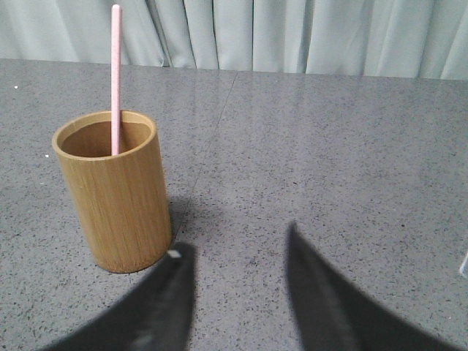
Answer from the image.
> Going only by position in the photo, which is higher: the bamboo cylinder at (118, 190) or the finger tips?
the bamboo cylinder at (118, 190)
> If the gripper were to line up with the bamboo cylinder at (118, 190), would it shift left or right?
left
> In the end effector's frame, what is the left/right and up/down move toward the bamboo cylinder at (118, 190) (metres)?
left by 0.094, down by 0.046
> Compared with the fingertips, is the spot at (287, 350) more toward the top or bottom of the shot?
bottom
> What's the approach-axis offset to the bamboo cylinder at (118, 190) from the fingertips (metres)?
0.161
